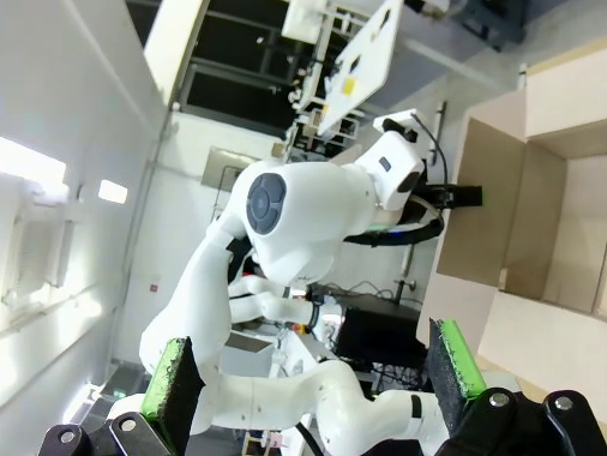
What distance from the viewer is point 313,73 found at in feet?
8.907

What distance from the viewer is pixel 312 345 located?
5.618 ft

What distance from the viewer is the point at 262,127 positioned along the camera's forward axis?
10.276ft

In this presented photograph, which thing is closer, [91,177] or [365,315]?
[365,315]

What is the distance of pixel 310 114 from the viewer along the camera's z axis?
2758 mm

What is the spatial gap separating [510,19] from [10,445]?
3.188 m

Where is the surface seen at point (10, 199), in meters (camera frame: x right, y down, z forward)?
(-1.147, -0.116, 1.430)

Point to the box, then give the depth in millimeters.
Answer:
[581, 243], 586 millimeters

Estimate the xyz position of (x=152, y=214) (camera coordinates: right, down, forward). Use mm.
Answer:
(-1123, -106, 3114)

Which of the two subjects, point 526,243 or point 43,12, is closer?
point 526,243

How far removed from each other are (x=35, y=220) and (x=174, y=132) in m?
1.560

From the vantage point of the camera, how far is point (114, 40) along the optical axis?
190.8cm

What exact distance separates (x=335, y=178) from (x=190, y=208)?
280.5cm

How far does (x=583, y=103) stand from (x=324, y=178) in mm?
385

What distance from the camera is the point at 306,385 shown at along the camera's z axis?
76.0 cm

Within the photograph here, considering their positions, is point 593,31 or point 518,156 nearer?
point 518,156

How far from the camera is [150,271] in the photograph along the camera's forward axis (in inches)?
124.72

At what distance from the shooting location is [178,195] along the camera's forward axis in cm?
312.2
